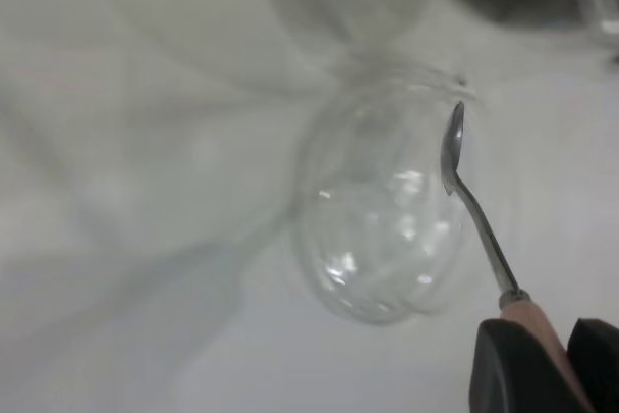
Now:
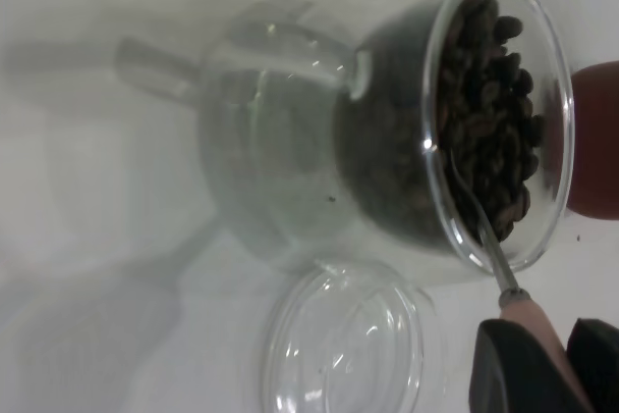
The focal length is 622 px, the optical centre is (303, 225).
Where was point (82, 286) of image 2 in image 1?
[79, 45]
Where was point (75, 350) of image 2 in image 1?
[74, 126]
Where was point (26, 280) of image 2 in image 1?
[8, 24]
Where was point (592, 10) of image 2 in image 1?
out of view
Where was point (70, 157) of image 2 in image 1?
out of view
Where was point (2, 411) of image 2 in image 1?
out of view
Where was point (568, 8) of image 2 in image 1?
out of view
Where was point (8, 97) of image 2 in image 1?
out of view
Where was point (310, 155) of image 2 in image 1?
out of view
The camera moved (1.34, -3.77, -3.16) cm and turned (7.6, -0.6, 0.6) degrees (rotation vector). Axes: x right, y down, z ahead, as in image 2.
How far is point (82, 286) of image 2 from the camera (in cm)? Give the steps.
In image 1: (79, 45)
Lens distortion: small
Without the rotation = (79, 45) rotated by (-7.6, 0.6, -0.6) degrees = (91, 134)
Parallax in y = 134 - 286 = -152 px
Pixels from centre = 134 - 225 = -91 px
Depth = (focal length × move down - pixels from centre × move ahead) / parallax = (622 × (-3.77) - (-91) × (-3.16)) / (-152) = (-2344.94 - 287.56) / (-152) = -2632.5 / (-152) = 17.3 cm
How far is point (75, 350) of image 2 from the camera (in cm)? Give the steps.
In image 1: (74, 126)
Lens distortion: small
Without the rotation = (74, 126) rotated by (-7.6, 0.6, -0.6) degrees = (83, 212)
Parallax in y = 212 - 350 = -138 px
Pixels from centre = 212 - 225 = -13 px
Depth = (focal length × move down - pixels from centre × move ahead) / parallax = (622 × (-3.77) - (-13) × (-3.16)) / (-138) = (-2344.94 - 41.08) / (-138) = -2386.02 / (-138) = 17.3 cm
